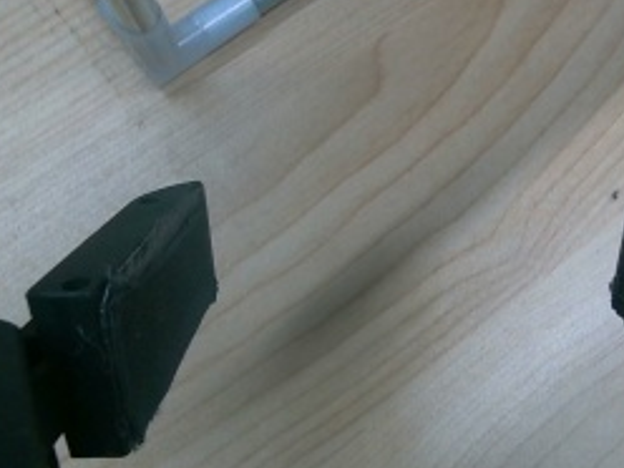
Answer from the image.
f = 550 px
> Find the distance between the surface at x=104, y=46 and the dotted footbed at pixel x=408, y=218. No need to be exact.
not in view
> does the counter at pixel x=413, y=117 sit further than 0.1 m away from the lens
yes
